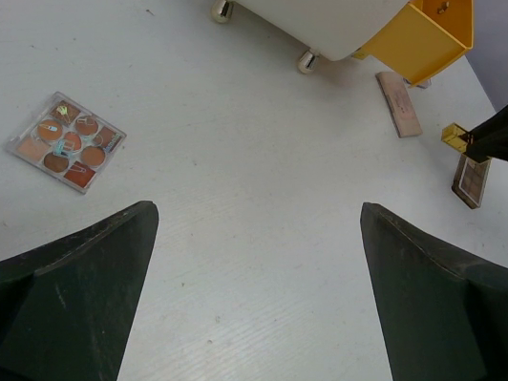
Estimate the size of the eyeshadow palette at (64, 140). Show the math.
True span ≈ 7.0 cm
Edge pixels: (33, 121), (105, 166)
Span in pixels = √((105 − 33)² + (166 − 121)²) = 85 px
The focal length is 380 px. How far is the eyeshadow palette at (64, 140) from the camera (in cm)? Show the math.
Depth = focal length × true span / span in pixels = 380 × 7.0 / 85 = 31.3 cm
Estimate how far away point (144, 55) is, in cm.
39.1
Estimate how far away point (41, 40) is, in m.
0.345
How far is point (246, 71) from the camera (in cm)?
45.0
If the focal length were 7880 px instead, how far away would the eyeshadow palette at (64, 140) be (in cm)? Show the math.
Depth = focal length × true span / span in pixels = 7880 × 7.0 / 85 = 648.9 cm
